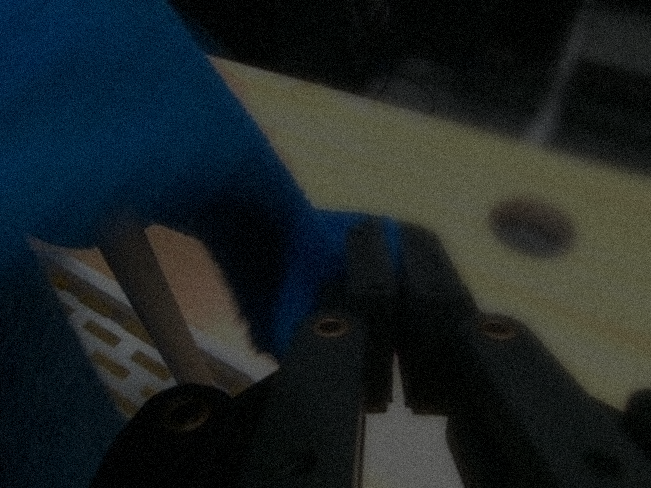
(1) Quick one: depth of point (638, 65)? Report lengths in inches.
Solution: Roughly 46.6 inches.
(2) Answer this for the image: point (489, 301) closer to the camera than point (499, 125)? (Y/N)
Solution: Y.
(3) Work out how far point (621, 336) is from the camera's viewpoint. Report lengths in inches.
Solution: Roughly 7.9 inches.
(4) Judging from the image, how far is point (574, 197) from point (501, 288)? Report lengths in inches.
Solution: Roughly 3.7 inches.
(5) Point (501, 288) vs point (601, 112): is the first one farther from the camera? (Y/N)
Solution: N.
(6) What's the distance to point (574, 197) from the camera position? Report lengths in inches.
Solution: Roughly 10.6 inches.
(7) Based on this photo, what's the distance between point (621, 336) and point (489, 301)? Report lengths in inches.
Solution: Roughly 2.5 inches.
